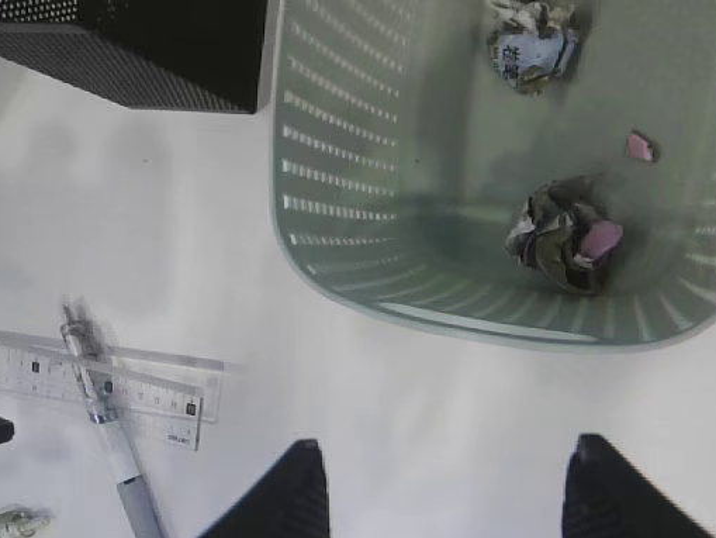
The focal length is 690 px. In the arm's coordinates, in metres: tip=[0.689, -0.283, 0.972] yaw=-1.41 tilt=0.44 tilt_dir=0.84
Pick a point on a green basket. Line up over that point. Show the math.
Green basket: pixel (411, 155)
Where the gripper would land: (550, 336)
Offset right in the image ~ -0.061 m
Offset up in the image ~ 0.077 m
Image right, in the arm's axes = (cos(yaw), sin(yaw)) = (cos(-1.41), sin(-1.41)) = (0.160, -0.987)
Image up, in the arm's axes = (-sin(yaw), cos(yaw)) = (0.987, 0.160)
Move = offset right * image right + offset up * image up = -0.061 * (0.160, -0.987) + 0.077 * (0.987, 0.160) = (0.066, 0.073) m
New position = tip + move = (0.689, -0.283) + (0.066, 0.073) = (0.755, -0.210) m
Distance to move = sqrt(0.066**2 + 0.073**2) = 0.098 m
Lined up already (within 0.02 m)? 0.098 >= 0.02, so no
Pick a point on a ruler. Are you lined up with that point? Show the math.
Ruler: pixel (165, 393)
Where the gripper would land: (550, 336)
Offset right in the image ~ -0.187 m
Offset up in the image ~ -0.034 m
Image right, in the arm's axes = (cos(yaw), sin(yaw)) = (cos(-1.41), sin(-1.41)) = (0.160, -0.987)
Image up, in the arm's axes = (-sin(yaw), cos(yaw)) = (0.987, 0.160)
Move = offset right * image right + offset up * image up = -0.187 * (0.160, -0.987) + (-0.034) * (0.987, 0.160) = (-0.063, 0.179) m
New position = tip + move = (0.689, -0.283) + (-0.063, 0.179) = (0.626, -0.104) m
Distance to move = sqrt((-0.063)**2 + 0.179**2) = 0.190 m
Lined up (within 0.02 m)? 0.190 >= 0.02, so no
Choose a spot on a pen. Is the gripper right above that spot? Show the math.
Pen: pixel (80, 338)
Where the gripper would land: (550, 336)
Offset right in the image ~ -0.232 m
Offset up in the image ~ -0.008 m
Image right, in the arm's axes = (cos(yaw), sin(yaw)) = (cos(-1.41), sin(-1.41)) = (0.160, -0.987)
Image up, in the arm's axes = (-sin(yaw), cos(yaw)) = (0.987, 0.160)
Move = offset right * image right + offset up * image up = -0.232 * (0.160, -0.987) + (-0.008) * (0.987, 0.160) = (-0.045, 0.228) m
New position = tip + move = (0.689, -0.283) + (-0.045, 0.228) = (0.644, -0.055) m
Distance to move = sqrt((-0.045)**2 + 0.228**2) = 0.232 m
Lined up (within 0.02 m)? 0.232 >= 0.02, so no
